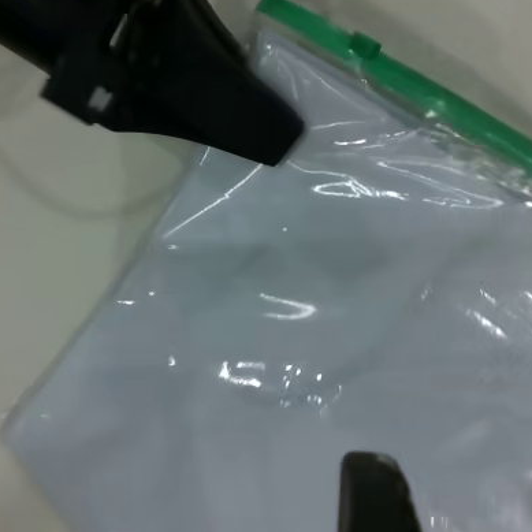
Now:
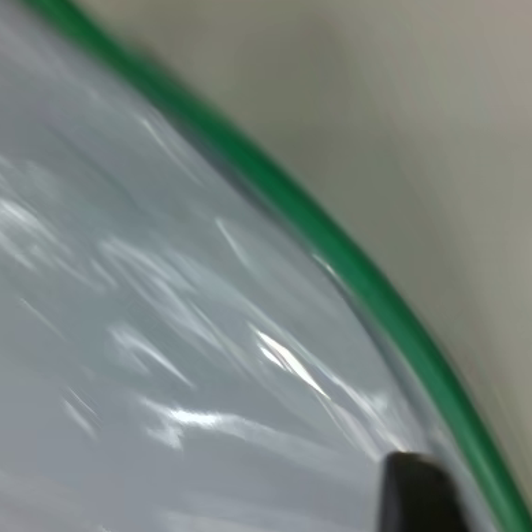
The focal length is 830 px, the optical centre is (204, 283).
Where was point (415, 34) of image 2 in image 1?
out of view
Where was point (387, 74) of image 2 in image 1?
out of view
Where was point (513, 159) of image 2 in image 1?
out of view
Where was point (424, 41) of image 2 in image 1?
out of view
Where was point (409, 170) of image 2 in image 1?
out of view
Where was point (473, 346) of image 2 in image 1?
out of view
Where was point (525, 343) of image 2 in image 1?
out of view
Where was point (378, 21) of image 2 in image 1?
out of view
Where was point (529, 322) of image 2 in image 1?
out of view
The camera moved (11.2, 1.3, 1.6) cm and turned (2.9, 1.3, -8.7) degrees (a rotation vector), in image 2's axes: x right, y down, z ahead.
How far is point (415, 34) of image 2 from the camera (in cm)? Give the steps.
In image 1: out of view, so can't triangulate
Depth ≈ 26.8 cm
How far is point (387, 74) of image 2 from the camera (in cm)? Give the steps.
In image 1: out of view, so can't triangulate
Depth ≈ 26.9 cm
